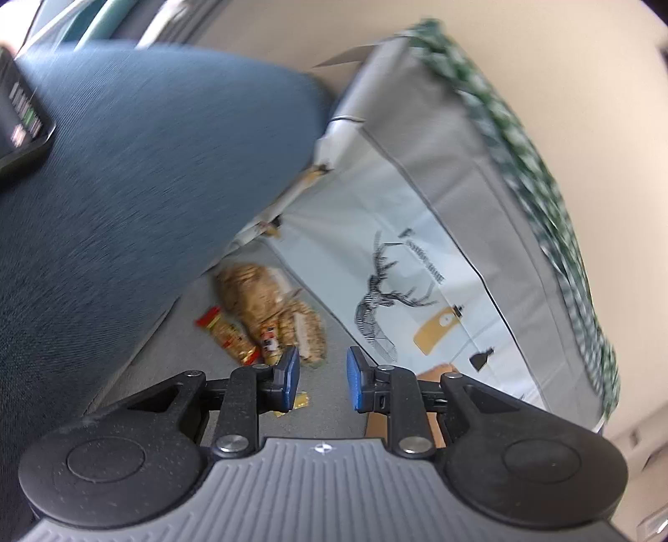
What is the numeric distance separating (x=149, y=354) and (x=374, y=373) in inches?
8.09

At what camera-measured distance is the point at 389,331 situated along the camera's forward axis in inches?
22.82

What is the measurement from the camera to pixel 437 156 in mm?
496

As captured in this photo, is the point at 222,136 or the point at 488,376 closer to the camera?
the point at 222,136

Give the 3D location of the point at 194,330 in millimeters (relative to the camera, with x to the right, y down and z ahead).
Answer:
(-127, 49, 279)

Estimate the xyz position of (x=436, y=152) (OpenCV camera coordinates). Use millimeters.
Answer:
(195, -224, 493)

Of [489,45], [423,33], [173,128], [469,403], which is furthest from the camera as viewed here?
[489,45]

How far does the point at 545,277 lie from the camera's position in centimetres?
59.1

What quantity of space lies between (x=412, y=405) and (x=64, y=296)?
0.115 meters

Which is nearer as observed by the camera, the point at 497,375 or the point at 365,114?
the point at 365,114

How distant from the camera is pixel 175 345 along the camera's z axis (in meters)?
0.253

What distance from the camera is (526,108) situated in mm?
545

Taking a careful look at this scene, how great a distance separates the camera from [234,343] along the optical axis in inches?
11.57

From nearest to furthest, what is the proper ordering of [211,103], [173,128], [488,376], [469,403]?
[469,403] < [173,128] < [211,103] < [488,376]

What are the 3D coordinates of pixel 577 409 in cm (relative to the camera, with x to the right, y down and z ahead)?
(94.8, 49.0, 80.2)

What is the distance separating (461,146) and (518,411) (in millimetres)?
539

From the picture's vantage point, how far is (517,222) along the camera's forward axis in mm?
543

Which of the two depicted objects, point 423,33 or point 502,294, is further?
point 502,294

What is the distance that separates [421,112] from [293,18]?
404 millimetres

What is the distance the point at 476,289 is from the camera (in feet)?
1.975

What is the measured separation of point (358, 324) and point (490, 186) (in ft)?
1.192

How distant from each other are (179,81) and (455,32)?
67.5 cm

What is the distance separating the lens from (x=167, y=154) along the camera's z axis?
13.0cm
